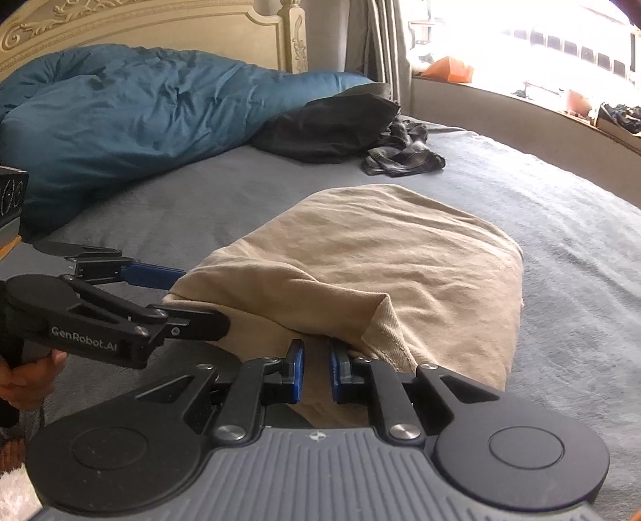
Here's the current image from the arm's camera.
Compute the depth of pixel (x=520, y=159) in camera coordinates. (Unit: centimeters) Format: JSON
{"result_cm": 58}

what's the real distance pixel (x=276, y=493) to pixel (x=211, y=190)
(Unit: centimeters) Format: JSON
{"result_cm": 47}

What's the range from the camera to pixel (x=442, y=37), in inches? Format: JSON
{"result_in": 62}

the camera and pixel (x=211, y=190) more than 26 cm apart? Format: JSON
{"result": true}

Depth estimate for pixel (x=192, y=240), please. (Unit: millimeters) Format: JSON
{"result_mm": 336}

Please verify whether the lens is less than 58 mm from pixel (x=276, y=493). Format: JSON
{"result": true}

